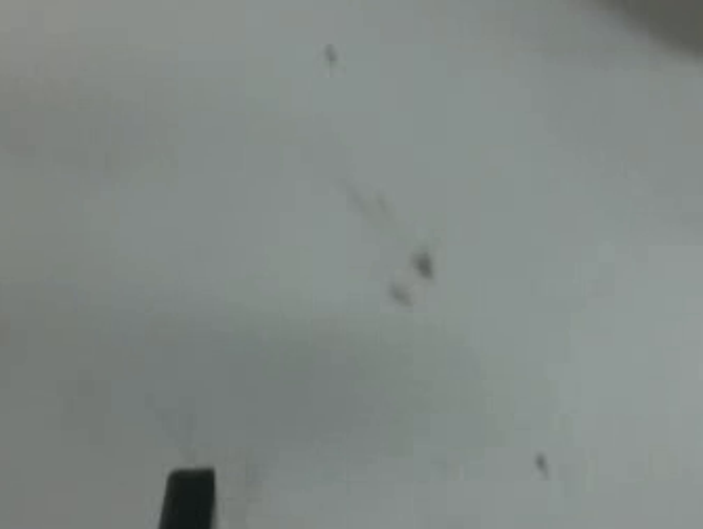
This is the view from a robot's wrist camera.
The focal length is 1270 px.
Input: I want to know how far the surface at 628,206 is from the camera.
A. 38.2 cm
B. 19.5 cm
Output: A. 38.2 cm
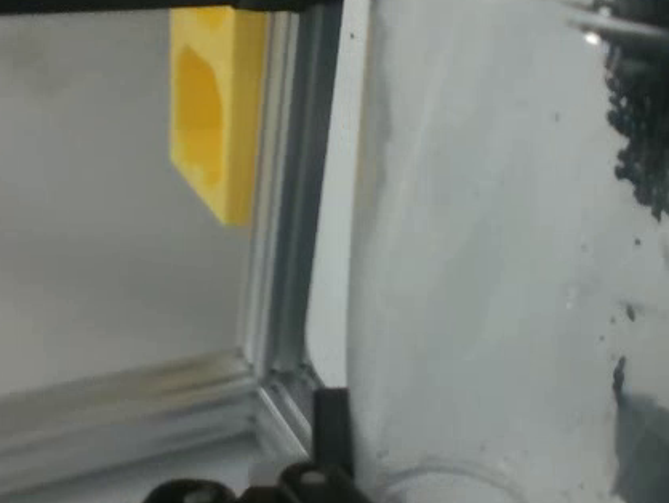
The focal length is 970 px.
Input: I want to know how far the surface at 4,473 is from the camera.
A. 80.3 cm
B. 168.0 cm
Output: A. 80.3 cm
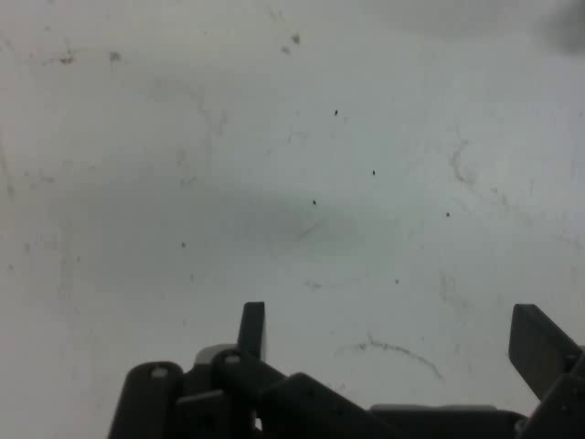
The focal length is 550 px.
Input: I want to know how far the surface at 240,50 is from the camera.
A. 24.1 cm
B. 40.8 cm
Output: B. 40.8 cm
